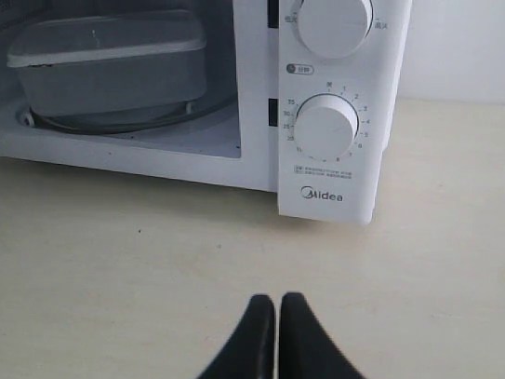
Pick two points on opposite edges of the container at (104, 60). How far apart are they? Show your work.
Actual size ≈ 17.3 cm
Edges: (17, 73), (204, 54)
Size in pixels = √((204 - 17)² + (73 - 54)²) = 188 px
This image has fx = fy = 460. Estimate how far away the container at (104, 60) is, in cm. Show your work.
Distance = focal length · actual size / size in pixels = 460 · 17.3 / 188 = 42.3 cm
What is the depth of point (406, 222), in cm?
42.7
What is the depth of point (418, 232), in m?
0.416
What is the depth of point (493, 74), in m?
0.618
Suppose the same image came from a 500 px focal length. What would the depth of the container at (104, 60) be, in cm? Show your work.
Distance = focal length · actual size / size in pixels = 500 · 17.3 / 188 = 46.0 cm
